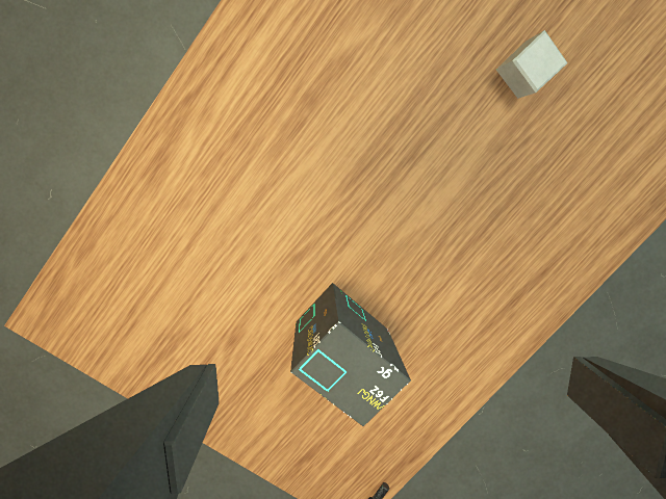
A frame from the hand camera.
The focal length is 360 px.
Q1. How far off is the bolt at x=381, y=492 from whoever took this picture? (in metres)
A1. 0.334

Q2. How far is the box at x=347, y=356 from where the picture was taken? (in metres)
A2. 0.224

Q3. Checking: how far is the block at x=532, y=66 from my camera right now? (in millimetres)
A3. 238

